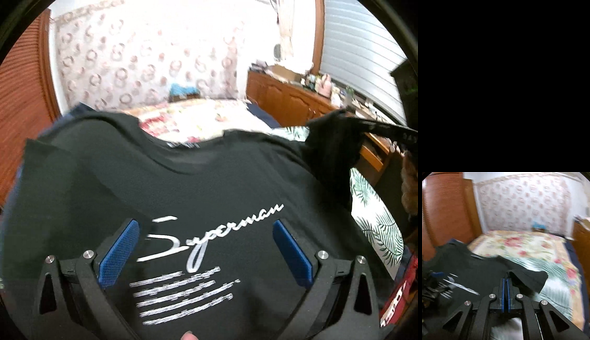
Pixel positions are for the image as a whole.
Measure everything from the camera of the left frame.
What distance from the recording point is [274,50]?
1.53 m

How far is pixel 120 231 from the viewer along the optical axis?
0.291 feet

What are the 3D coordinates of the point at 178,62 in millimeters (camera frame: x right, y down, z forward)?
(-287, -1259, 1447)

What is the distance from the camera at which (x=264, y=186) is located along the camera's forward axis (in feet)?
0.76

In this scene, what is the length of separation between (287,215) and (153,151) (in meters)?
0.21

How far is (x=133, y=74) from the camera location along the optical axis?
1.37 meters

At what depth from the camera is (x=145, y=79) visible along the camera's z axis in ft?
4.80

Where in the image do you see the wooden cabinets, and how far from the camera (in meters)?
(287, 96), 1.296 meters

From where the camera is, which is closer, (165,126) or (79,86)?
(165,126)

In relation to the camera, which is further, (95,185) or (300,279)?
(95,185)

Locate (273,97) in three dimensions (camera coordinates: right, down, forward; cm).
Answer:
(75.8, -85.9, 148.5)

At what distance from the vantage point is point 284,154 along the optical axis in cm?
27.0

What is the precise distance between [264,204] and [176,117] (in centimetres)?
91.4

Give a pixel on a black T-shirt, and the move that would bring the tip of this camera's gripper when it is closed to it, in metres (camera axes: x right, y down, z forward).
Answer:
(209, 188), offset (0.007, -0.018, 0.096)

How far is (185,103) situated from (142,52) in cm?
89.7

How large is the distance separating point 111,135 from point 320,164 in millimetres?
324

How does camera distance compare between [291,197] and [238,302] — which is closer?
[238,302]

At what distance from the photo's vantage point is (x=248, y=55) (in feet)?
5.10

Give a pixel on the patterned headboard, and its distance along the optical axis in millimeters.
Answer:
(146, 60), 1322 millimeters

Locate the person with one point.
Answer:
(188, 336)

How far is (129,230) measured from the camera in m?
0.10
